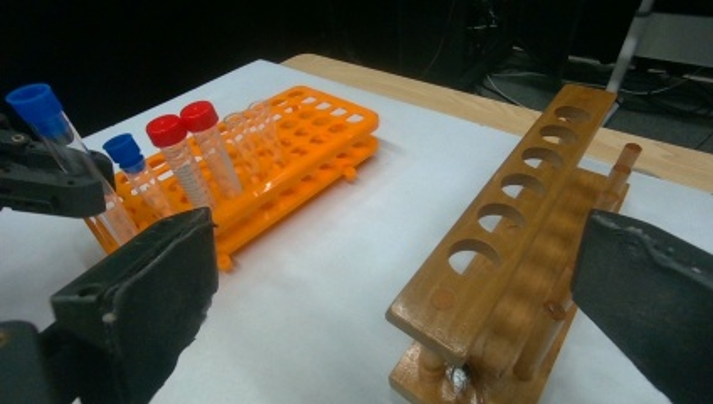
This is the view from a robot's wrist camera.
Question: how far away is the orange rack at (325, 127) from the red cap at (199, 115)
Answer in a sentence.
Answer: They're about 13.3 cm apart.

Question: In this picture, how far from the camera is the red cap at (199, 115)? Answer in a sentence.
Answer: The camera is 22.1 cm from the red cap at (199, 115).

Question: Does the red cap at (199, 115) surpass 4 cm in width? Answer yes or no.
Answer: no

